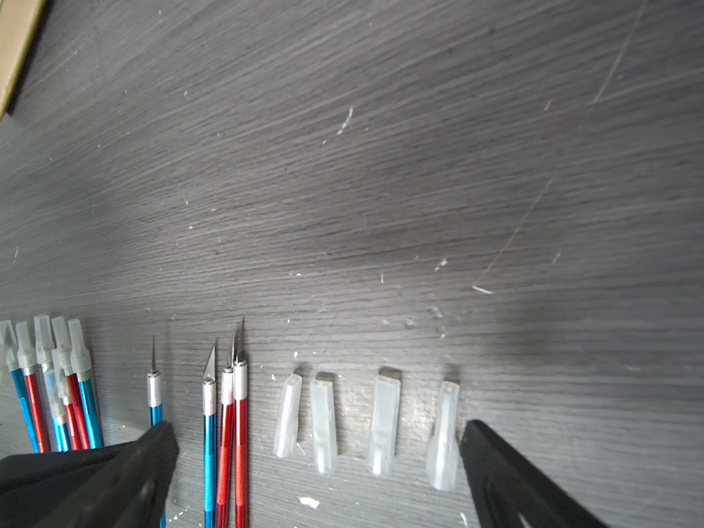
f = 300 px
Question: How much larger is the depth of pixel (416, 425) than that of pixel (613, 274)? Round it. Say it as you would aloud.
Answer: Three centimetres.

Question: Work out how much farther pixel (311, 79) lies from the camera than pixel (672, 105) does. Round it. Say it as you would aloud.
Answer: Four centimetres.

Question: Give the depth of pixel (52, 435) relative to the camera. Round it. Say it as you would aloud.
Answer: Twenty-six centimetres.

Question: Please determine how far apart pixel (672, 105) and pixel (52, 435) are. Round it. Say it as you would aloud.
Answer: Forty-seven centimetres.

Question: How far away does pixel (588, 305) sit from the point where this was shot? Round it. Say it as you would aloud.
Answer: Eleven centimetres.

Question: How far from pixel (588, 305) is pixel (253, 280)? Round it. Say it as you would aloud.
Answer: Fifteen centimetres.

